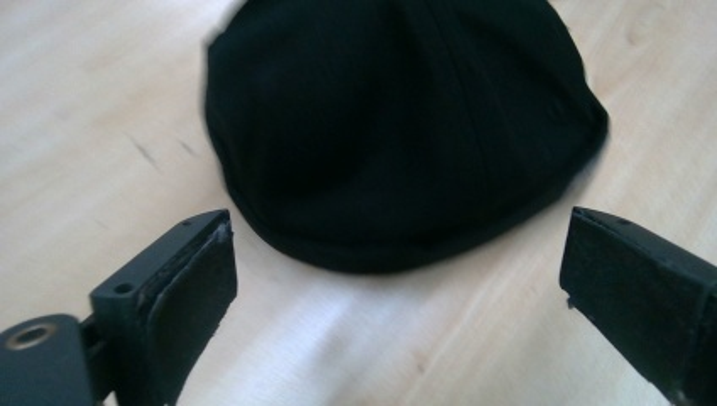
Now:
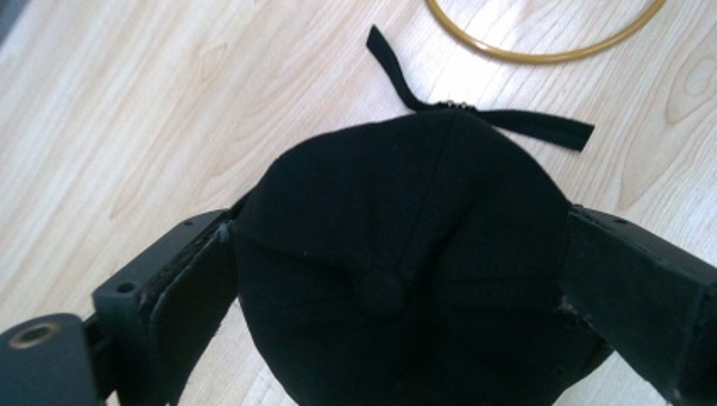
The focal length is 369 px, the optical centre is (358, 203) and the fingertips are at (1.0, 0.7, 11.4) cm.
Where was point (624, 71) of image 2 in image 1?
[590, 7]
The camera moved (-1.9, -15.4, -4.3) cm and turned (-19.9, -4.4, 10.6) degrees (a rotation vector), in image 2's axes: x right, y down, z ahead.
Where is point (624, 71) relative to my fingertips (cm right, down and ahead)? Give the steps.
Same point in image 1: (590, 7)
Lens distortion: small
With the camera's turn undone = (590, 7) rotated by (19.9, 4.4, -10.6) degrees = (654, -297)
Disparity in y = -297 - 71 = -368 px
Pixels from centre = -297 - 203 = -500 px
Depth = (focal length * move down - pixels from centre * move ahead) / disparity = (369 * (-15.4) - (-500) * (-4.3)) / (-368) = (-5682.6 - 2150) / (-368) = -7832.6 / (-368) = 21.3 cm
Right of the camera: about 15.6 cm
Down from the camera: about -7.7 cm
From the fingertips = (right, down, depth) - fingertips = (15.6, -7.7, 21.3) - (1.0, 0.7, 11.4) = (14.6, -8.4, 9.9) cm
Between the fingers? no
